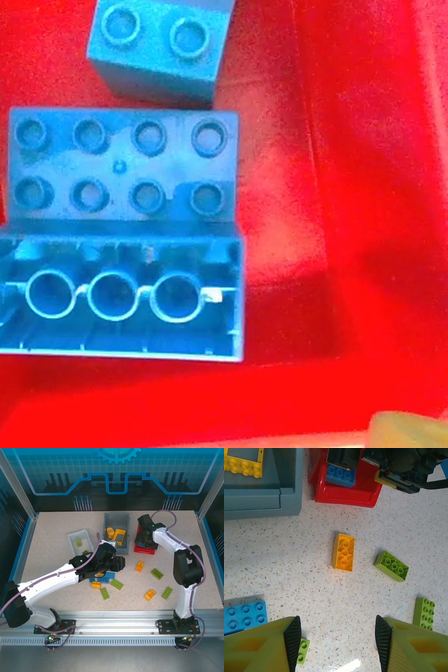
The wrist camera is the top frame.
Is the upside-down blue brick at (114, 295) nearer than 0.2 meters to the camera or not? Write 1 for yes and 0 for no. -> 1
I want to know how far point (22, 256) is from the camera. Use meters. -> I'd say 0.127 meters.
